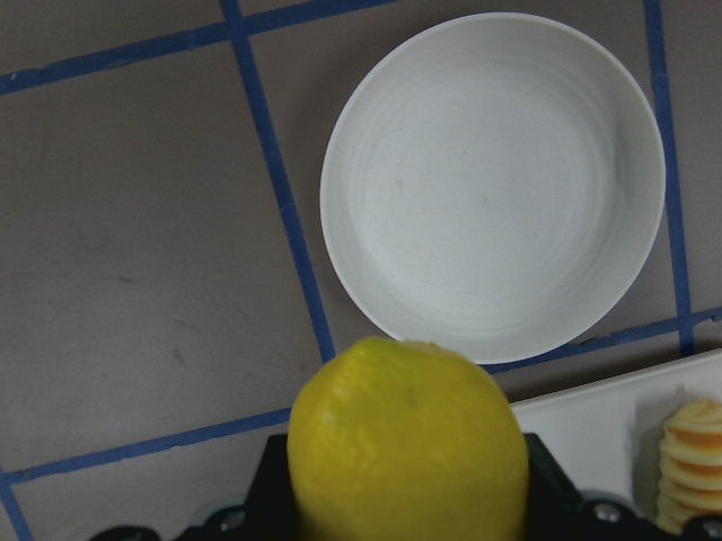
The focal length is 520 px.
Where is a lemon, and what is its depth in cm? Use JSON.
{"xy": [407, 444], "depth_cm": 12.9}
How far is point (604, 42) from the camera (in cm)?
30.5
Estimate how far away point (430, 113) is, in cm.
30.4
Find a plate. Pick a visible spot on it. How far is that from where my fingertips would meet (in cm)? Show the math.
Where the fingertips would meet: pixel (402, 460), depth ≈ 16.0 cm
Plate: pixel (490, 182), depth ≈ 31.8 cm
Ahead = object depth - fingertip depth = 31.8 - 16.0 = 15.8 cm
Right of the fingertips ≈ 6.5 cm
Down from the fingertips ≈ -11.3 cm
Straight-line distance = sqrt(ahead^2 + right^2 + down^2) = sqrt(15.8^2 + 6.5^2 + (-11.3)^2) = 20.5 cm
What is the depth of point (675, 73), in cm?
31.3
